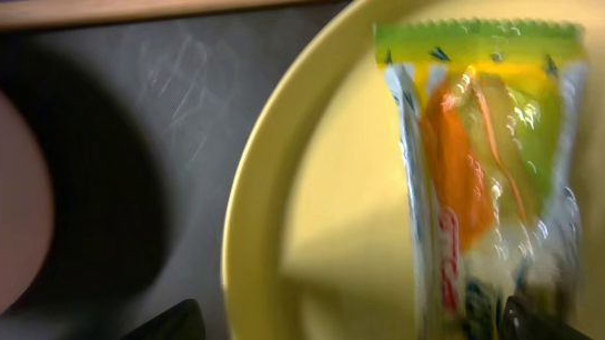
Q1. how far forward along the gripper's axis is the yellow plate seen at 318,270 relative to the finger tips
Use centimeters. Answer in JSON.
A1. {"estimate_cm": 2.9}

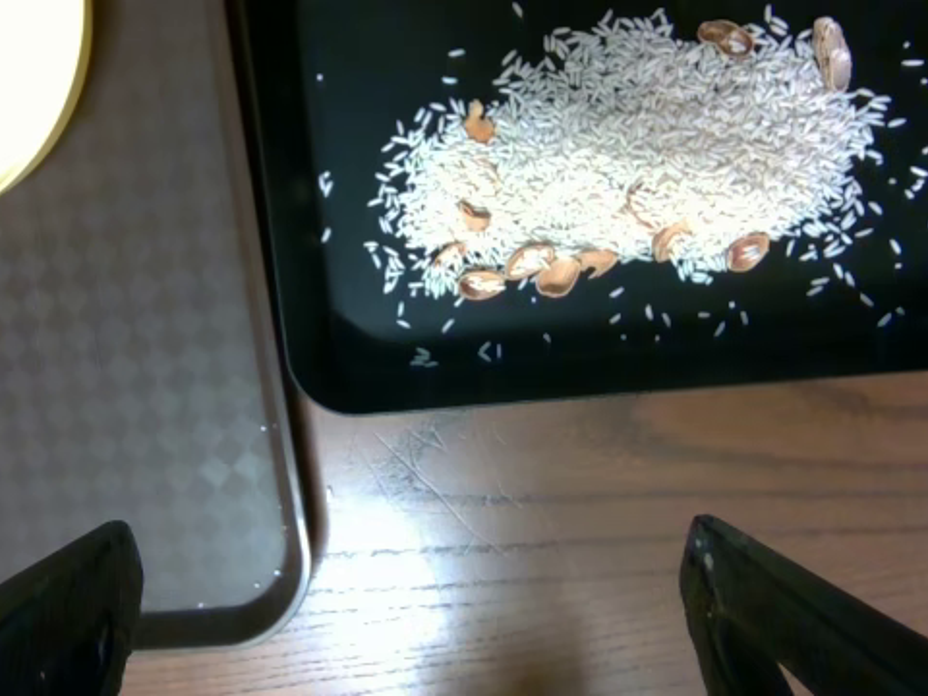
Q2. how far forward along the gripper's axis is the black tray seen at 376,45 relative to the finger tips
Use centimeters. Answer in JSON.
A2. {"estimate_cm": 21.5}

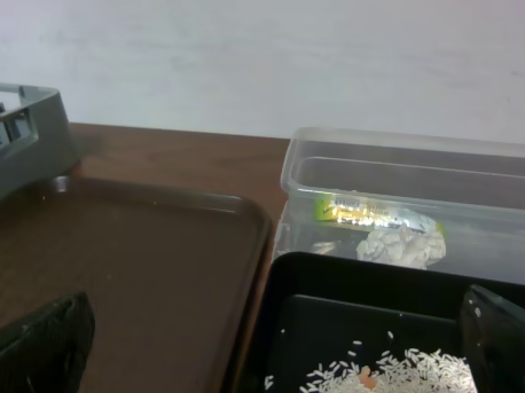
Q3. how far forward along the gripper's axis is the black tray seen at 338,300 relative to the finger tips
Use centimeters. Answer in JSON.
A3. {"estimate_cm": 17.8}

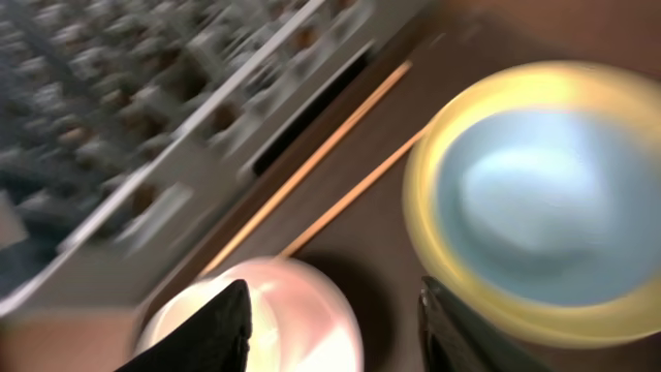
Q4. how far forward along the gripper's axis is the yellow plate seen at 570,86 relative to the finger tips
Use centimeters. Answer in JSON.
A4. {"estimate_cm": 17.6}

